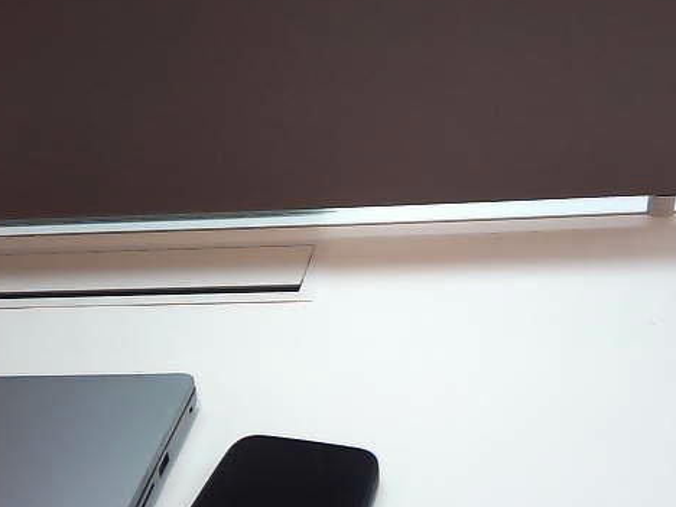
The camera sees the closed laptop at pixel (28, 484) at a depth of 0.317 meters.
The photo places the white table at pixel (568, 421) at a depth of 0.351 meters.
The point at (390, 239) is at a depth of 0.609 meters.
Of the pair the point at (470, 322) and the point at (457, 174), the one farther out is the point at (457, 174).
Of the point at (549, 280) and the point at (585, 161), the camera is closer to the point at (549, 280).
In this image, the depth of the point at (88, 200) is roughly 0.658 meters.
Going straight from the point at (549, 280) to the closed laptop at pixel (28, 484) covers 0.377 meters.
